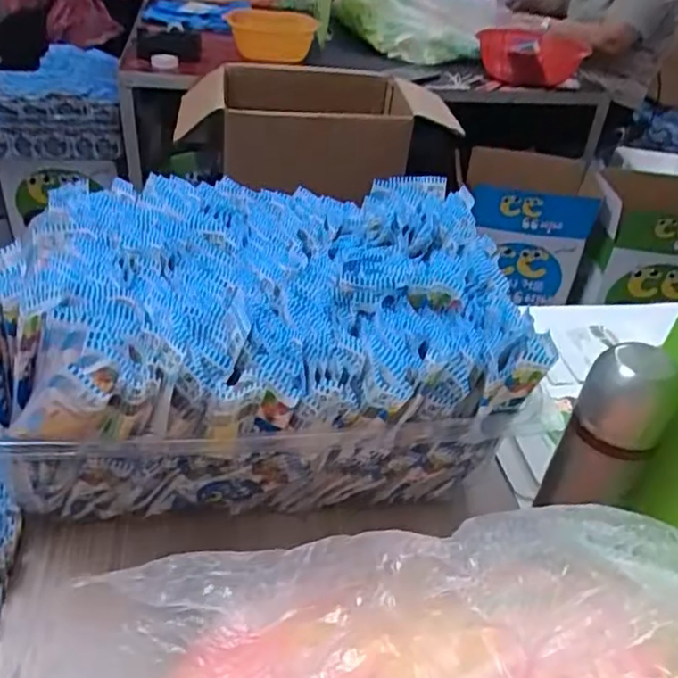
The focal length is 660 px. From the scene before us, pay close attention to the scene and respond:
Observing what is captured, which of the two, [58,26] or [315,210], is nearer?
[315,210]

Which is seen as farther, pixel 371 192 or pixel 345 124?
pixel 345 124

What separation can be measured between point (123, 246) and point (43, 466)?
0.183m

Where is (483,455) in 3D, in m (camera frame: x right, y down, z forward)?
(0.119, 0.096, 0.540)

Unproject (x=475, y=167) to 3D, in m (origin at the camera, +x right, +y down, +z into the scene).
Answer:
(0.355, -0.446, 1.701)

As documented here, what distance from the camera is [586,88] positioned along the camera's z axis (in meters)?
1.645

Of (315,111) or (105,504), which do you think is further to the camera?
(315,111)

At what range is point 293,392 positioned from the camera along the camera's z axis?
0.462m

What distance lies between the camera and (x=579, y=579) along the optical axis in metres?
0.323

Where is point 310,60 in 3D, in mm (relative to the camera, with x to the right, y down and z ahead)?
(-67, -660, 1552)

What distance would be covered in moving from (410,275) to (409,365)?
115 millimetres

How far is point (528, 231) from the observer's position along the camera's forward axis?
152.9 centimetres

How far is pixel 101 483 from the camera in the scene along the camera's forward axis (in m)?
0.499

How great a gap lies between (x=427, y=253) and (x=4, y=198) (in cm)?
165.0

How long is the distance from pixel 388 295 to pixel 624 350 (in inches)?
7.16

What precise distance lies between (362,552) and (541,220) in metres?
1.297

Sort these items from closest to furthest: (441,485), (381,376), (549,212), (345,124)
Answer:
(381,376)
(441,485)
(345,124)
(549,212)

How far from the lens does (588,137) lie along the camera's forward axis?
1653 millimetres

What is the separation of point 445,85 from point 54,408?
4.597ft

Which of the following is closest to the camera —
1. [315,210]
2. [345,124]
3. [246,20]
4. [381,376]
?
[381,376]

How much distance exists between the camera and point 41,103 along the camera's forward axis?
1.498m

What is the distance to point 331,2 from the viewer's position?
1.948 m

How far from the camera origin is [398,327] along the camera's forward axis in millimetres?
510
